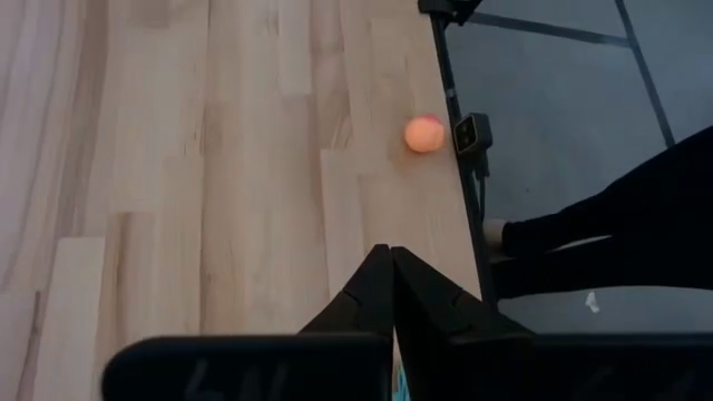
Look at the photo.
Q1. Based on this photo, what's the distance between point x=50, y=181 and point x=30, y=314 (centimetres)? Roughly is fine.
A1. 13 centimeters

Q2. Tell me the distance between the camera and point x=50, y=181. (Unit: centimetres) Roughly is fine.
A2. 37 centimeters

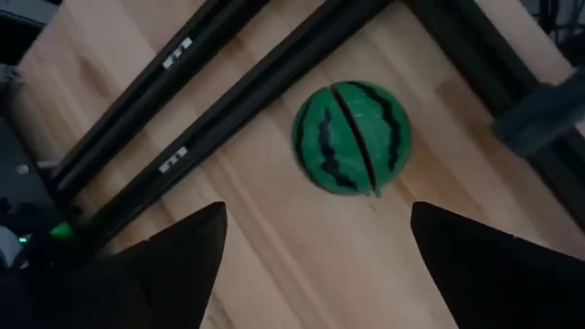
Q3. Based on this photo, what's the distance between point x=359, y=41 and point x=309, y=273 (centimetres)? Roughly is fine.
A3. 16 centimeters

Q4. Tell me the distance between the camera and point x=359, y=41. (Unit: centimetres) Roughly is fine.
A4. 19 centimeters

